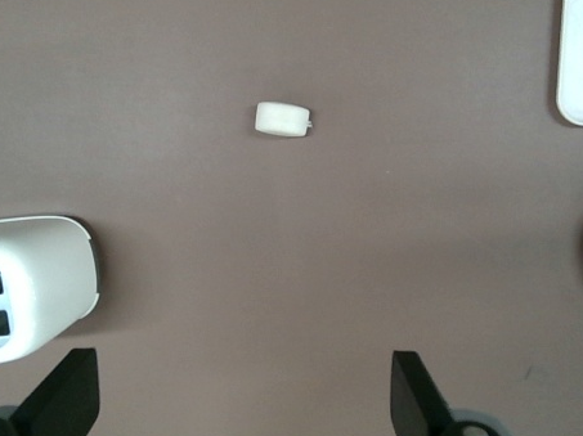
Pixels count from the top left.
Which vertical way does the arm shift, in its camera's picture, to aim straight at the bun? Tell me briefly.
Up, toward the bun.
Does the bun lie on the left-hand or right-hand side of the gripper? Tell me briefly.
Right for the bun.
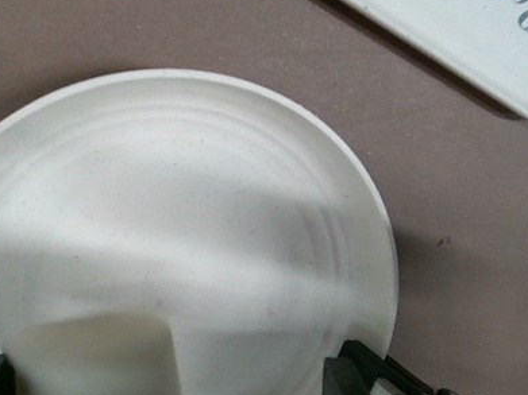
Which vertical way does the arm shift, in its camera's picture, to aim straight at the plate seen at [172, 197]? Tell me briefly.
Up, toward the plate.
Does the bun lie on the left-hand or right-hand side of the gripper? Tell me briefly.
Left for the bun.
